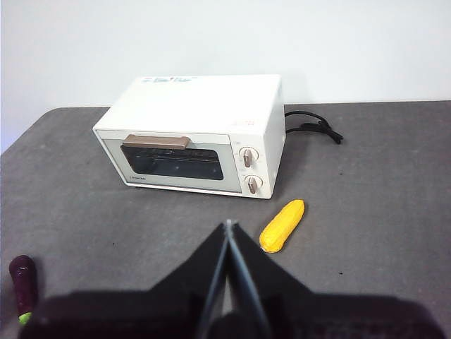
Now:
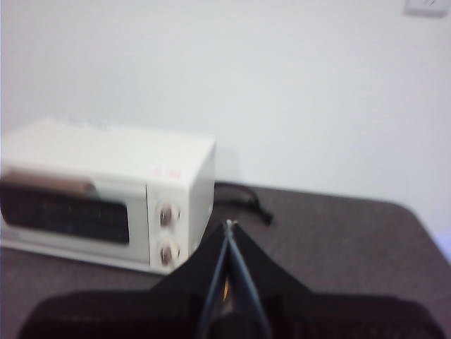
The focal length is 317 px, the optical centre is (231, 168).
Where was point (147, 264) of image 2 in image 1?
[240, 192]
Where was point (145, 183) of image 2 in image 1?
[228, 135]
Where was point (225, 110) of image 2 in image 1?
[287, 36]
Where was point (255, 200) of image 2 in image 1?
[324, 124]
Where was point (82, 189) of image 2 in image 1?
[182, 143]
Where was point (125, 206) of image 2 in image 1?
[215, 152]
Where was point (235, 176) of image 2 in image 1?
[303, 98]
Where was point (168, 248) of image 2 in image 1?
[253, 180]
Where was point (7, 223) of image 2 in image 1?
[133, 170]
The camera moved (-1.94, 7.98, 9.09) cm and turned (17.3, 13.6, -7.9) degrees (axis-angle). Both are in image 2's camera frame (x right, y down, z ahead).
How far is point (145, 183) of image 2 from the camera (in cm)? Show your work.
Same point in image 1: (228, 135)
Lens distortion: small
Corrected for the turn = (228, 135) rotated by (-17.3, -13.6, 7.9) degrees = (148, 227)
Shift in y = 227 - 183 = 44 px
Pixels from centre = 227 - 168 = 59 px
Depth = (focal length × move down - pixels from centre × move ahead) / shift = (317 × 7.98 - 59 × 9.09) / 44 = (2529.66 - 536.31) / 44 = 1993.35 / 44 = 45.3 cm
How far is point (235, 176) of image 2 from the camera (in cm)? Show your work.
Same point in image 1: (303, 98)
Lens distortion: small
Corrected for the turn = (303, 98) rotated by (-17.3, -13.6, 7.9) degrees = (228, 201)
Shift in y = 201 - 176 = 25 px
Pixels from centre = 201 - 168 = 33 px
Depth = (focal length × move down - pixels from centre × move ahead) / shift = (317 × 7.98 - 33 × 9.09) / 25 = (2529.66 - 299.97) / 25 = 2229.69 / 25 = 89.2 cm
